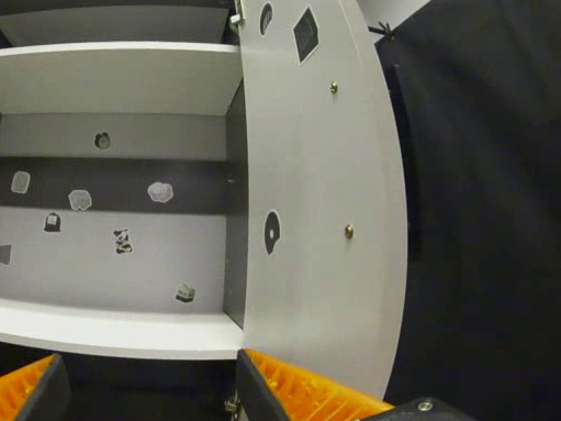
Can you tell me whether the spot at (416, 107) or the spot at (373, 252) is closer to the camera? The spot at (373, 252).
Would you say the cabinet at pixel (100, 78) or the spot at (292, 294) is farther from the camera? The cabinet at pixel (100, 78).
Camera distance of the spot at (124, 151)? Approx. 64.5 cm.
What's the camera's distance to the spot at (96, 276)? Approx. 60.3 cm.
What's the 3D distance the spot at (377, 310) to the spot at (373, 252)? Approx. 3.3 cm.
